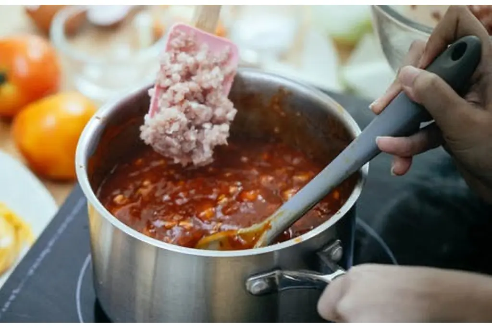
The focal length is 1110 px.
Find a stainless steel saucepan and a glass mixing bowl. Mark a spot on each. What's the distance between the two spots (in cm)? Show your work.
Stainless steel saucepan: at (217, 273), depth ≈ 64.1 cm
Glass mixing bowl: at (396, 32), depth ≈ 86.4 cm
Gap in the image plane ≈ 21.4 cm
Depth gap = 86.4 - 64.1 = 22.3 cm
Total distance = √(gap in the image plane² + depth gap²) = √(21.4² + 22.3²) = 30.9 cm
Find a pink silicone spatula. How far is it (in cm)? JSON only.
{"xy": [202, 37], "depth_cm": 73.8}
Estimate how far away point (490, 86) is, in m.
0.697
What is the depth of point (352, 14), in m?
1.021
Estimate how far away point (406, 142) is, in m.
0.692
